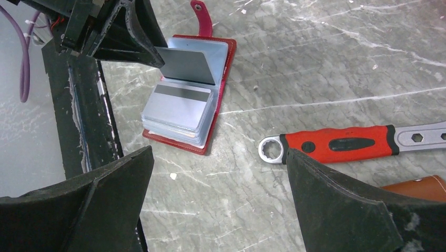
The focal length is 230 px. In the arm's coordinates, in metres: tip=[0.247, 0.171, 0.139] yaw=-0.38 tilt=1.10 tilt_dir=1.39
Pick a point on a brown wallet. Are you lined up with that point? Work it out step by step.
Brown wallet: at (421, 187)
Spot straight below the gripper: (261, 160)
Error right in the image ≈ 0.144 m
Error up in the image ≈ -0.026 m
Image right, in the arm's axes = (cos(yaw), sin(yaw)) = (cos(-0.38), sin(-0.38)) = (0.929, -0.371)
Image up, in the arm's axes = (-sin(yaw), cos(yaw)) = (0.371, 0.929)
Move = error right · image right + error up · image up = 0.144 · (0.929, -0.371) + (-0.026) · (0.371, 0.929) = (0.124, -0.078) m
Target = tip + move = (0.247, 0.171) + (0.124, -0.078) = (0.371, 0.093) m
Length of the move = √(0.124² + (-0.078)²) = 0.146 m
Lined up (within 0.02 m)? 0.146 ≥ 0.02, so no
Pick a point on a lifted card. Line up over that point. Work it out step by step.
Lifted card: at (186, 66)
Spot straight below the gripper: (261, 160)
Error right in the image ≈ -0.081 m
Error up in the image ≈ 0.116 m
Image right, in the arm's axes = (cos(yaw), sin(yaw)) = (cos(-0.38), sin(-0.38)) = (0.929, -0.371)
Image up, in the arm's axes = (-sin(yaw), cos(yaw)) = (0.371, 0.929)
Move = error right · image right + error up · image up = -0.081 · (0.929, -0.371) + 0.116 · (0.371, 0.929) = (-0.032, 0.138) m
Target = tip + move = (0.247, 0.171) + (-0.032, 0.138) = (0.215, 0.309) m
Length of the move = √((-0.032)² + 0.138²) = 0.142 m
Lined up before the move (within 0.02 m)? 0.142 ≥ 0.02, so no
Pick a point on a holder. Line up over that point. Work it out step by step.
Holder: at (221, 88)
Spot straight below the gripper: (261, 160)
Error right in the image ≈ -0.051 m
Error up in the image ≈ 0.096 m
Image right, in the arm's axes = (cos(yaw), sin(yaw)) = (cos(-0.38), sin(-0.38)) = (0.929, -0.371)
Image up, in the arm's axes = (-sin(yaw), cos(yaw)) = (0.371, 0.929)
Move = error right · image right + error up · image up = -0.051 · (0.929, -0.371) + 0.096 · (0.371, 0.929) = (-0.012, 0.108) m
Target = tip + move = (0.247, 0.171) + (-0.012, 0.108) = (0.235, 0.279) m
Length of the move = √((-0.012)² + 0.108²) = 0.109 m
Lined up before the move (within 0.02 m)? 0.109 ≥ 0.02, so no
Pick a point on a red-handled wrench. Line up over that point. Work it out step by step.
Red-handled wrench: at (336, 143)
Spot straight below the gripper: (261, 160)
Error right in the image ≈ 0.079 m
Error up in the image ≈ 0.015 m
Image right, in the arm's axes = (cos(yaw), sin(yaw)) = (cos(-0.38), sin(-0.38)) = (0.929, -0.371)
Image up, in the arm's axes = (-sin(yaw), cos(yaw)) = (0.371, 0.929)
Move = error right · image right + error up · image up = 0.079 · (0.929, -0.371) + 0.015 · (0.371, 0.929) = (0.079, -0.015) m
Target = tip + move = (0.247, 0.171) + (0.079, -0.015) = (0.326, 0.156) m
Length of the move = √(0.079² + (-0.015)²) = 0.080 m
Lined up before the move (within 0.02 m)? 0.080 ≥ 0.02, so no
